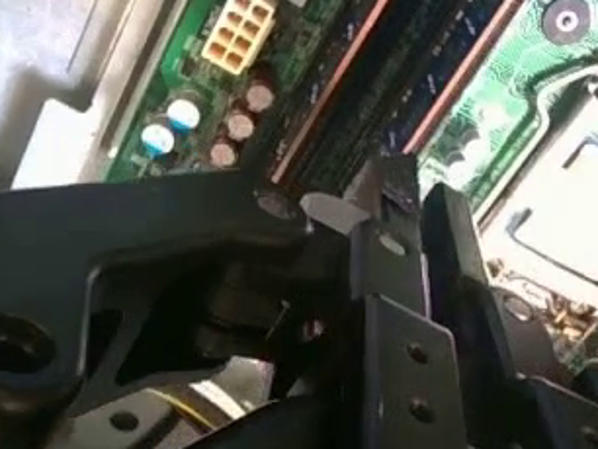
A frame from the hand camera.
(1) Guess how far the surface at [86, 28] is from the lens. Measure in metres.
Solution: 0.210
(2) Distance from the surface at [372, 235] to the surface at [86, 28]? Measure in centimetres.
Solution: 12.4
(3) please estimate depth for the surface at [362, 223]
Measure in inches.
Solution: 4.9
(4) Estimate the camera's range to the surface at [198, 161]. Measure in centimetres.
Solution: 20.1
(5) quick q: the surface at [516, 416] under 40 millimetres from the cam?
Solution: No.
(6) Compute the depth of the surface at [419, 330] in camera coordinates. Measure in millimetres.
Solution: 95
